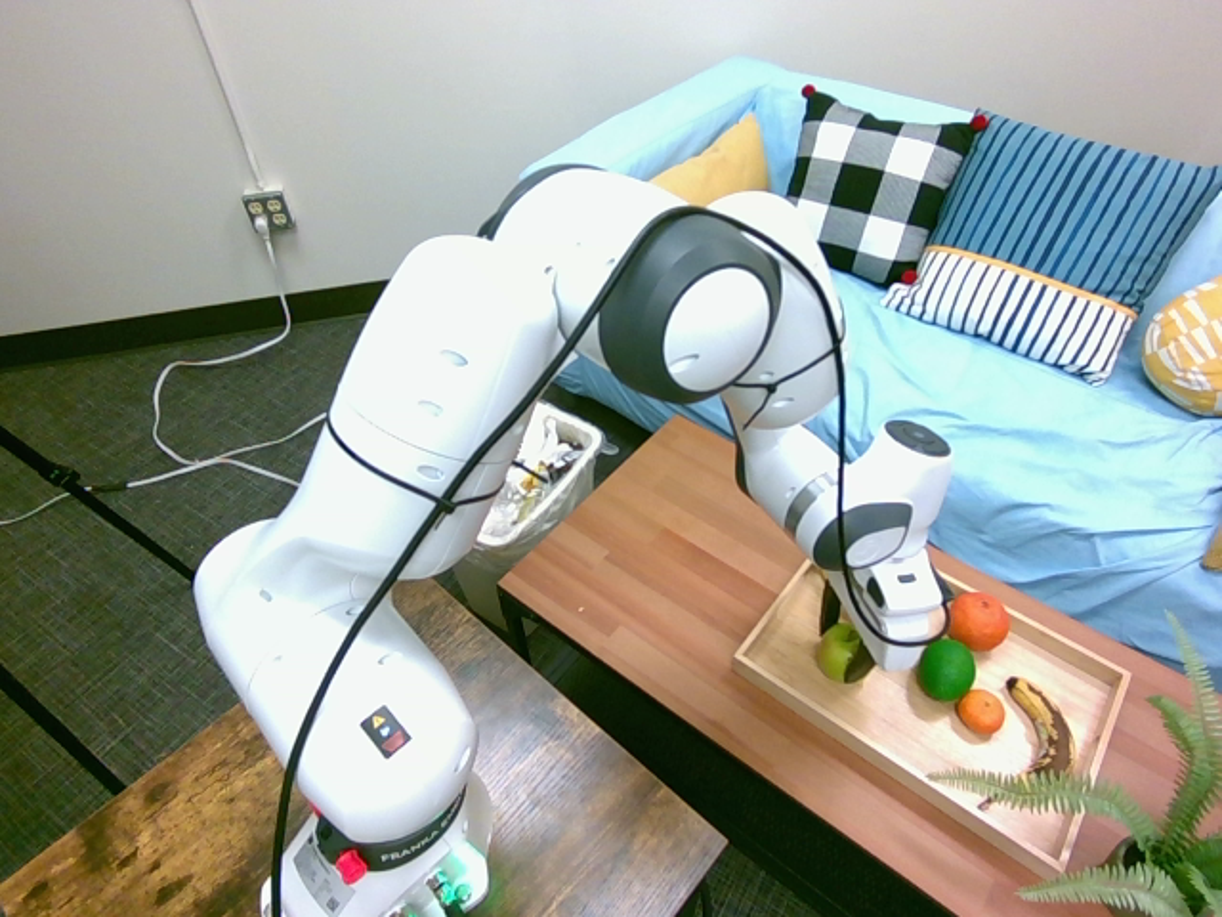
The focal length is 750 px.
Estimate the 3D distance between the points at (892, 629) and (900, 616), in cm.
1.6
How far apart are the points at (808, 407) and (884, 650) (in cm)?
38.1
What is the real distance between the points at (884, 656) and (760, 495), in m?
0.22
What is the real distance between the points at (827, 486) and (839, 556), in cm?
6.7
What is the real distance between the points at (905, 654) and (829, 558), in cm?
17.0
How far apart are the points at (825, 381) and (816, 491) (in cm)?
21.2
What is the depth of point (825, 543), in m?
0.70
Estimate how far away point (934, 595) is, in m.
0.77
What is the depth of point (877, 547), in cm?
71.2
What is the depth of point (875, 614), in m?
0.82
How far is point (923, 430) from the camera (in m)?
0.74
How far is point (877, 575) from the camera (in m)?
0.78
